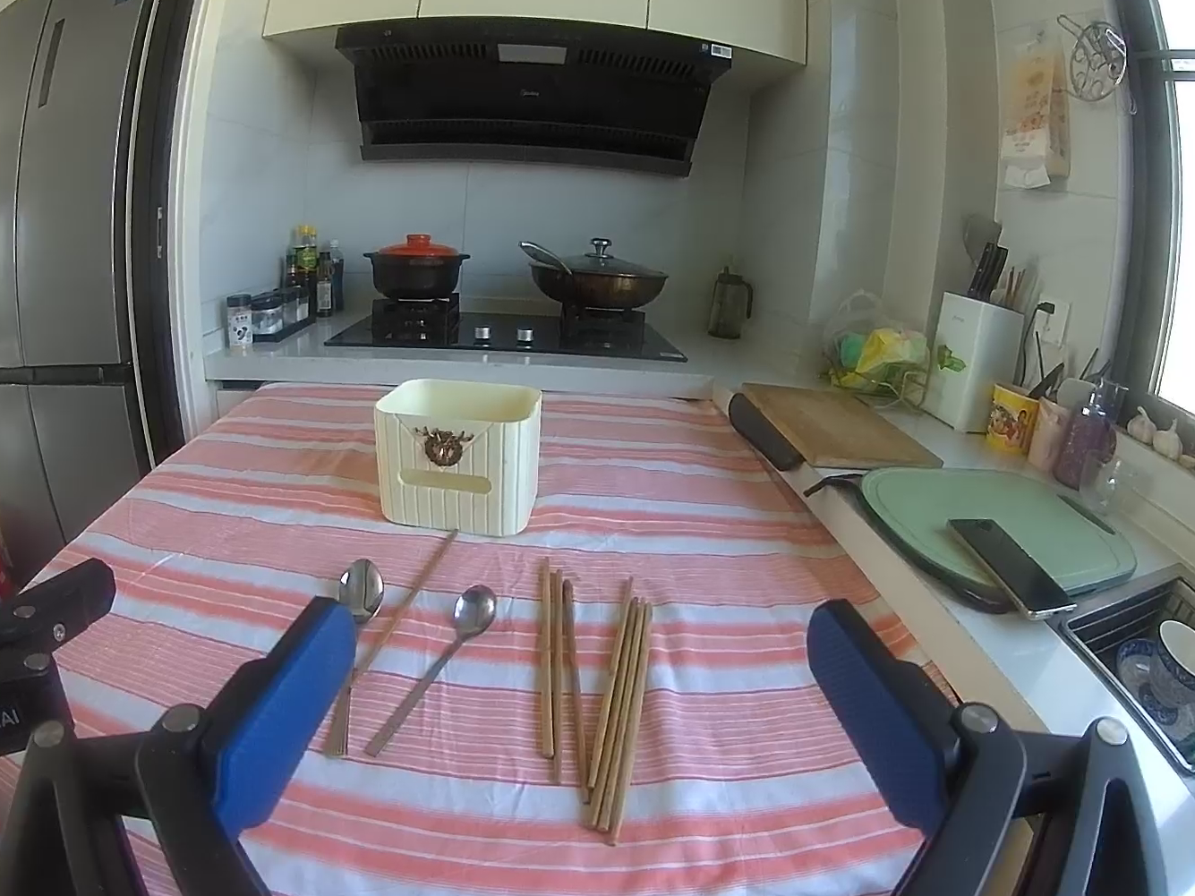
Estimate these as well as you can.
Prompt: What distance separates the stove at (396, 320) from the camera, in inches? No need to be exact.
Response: 46 inches

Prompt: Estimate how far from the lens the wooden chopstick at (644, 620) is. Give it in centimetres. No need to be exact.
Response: 44 centimetres

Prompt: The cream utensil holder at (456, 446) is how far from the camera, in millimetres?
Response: 514 millimetres

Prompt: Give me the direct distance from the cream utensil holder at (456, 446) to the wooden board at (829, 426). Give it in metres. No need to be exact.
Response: 0.52 metres

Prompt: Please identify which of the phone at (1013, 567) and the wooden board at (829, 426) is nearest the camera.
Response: The phone

